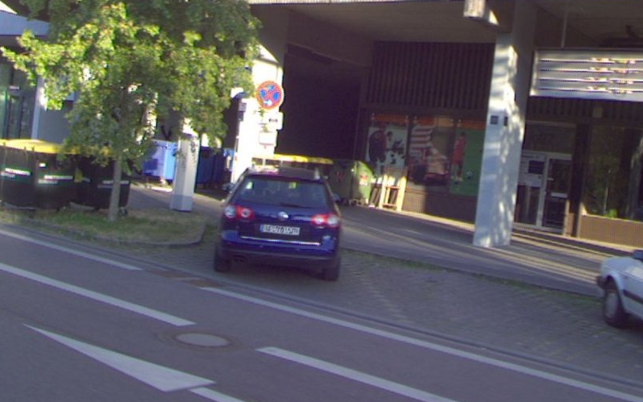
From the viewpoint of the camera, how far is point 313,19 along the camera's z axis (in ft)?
74.4

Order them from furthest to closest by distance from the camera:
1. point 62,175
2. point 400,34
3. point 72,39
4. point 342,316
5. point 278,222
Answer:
1. point 400,34
2. point 62,175
3. point 72,39
4. point 278,222
5. point 342,316

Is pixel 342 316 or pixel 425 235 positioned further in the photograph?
pixel 425 235

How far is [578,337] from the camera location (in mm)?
9256

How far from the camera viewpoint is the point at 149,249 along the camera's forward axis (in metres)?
12.6

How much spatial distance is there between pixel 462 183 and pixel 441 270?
10375mm

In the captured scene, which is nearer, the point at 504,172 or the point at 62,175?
the point at 62,175

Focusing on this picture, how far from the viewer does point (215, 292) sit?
32.4ft

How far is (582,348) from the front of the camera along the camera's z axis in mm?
8736

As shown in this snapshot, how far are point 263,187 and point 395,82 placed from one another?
15.0 m

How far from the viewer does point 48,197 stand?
1435 centimetres

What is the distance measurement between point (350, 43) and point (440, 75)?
291cm

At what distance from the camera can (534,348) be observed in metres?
8.46

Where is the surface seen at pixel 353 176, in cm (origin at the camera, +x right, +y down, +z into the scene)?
(99, -71, 2422)

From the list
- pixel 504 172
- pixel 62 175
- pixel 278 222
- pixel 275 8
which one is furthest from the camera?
pixel 275 8

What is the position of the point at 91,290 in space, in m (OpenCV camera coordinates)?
(-2.48, 0.93, 8.70)

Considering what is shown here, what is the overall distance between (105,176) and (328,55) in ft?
33.6

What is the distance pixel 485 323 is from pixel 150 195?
13.3m

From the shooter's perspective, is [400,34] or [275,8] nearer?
[275,8]

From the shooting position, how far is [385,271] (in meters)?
12.8

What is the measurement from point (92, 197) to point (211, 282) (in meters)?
5.60

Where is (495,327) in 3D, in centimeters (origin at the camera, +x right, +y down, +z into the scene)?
(205, 143, 936)

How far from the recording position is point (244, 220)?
34.2ft
